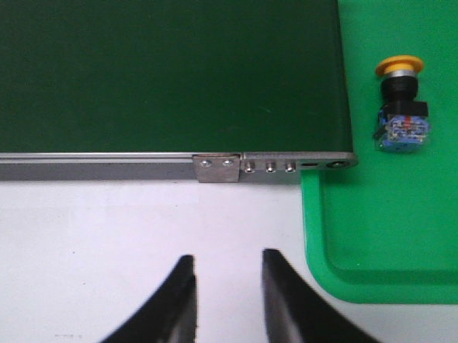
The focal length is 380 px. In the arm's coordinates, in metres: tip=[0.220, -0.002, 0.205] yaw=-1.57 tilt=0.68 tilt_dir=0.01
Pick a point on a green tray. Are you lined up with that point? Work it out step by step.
Green tray: at (392, 220)
Spot straight below the gripper: (238, 295)
Error right in the image ≈ 0.127 m
Error up in the image ≈ 0.058 m
Image right, in the arm's axes = (cos(yaw), sin(yaw)) = (cos(-1.57), sin(-1.57)) = (0.001, -1.000)
Image up, in the arm's axes = (-sin(yaw), cos(yaw)) = (1.000, 0.001)
Move = error right · image right + error up · image up = 0.127 · (0.001, -1.000) + 0.058 · (1.000, 0.001) = (0.058, -0.127) m
Target = tip + move = (0.220, -0.002) + (0.058, -0.127) = (0.278, -0.129) m
Length of the move = √(0.058² + (-0.127)²) = 0.140 m
Lined up (within 0.02 m)? 0.140 ≥ 0.02, so no
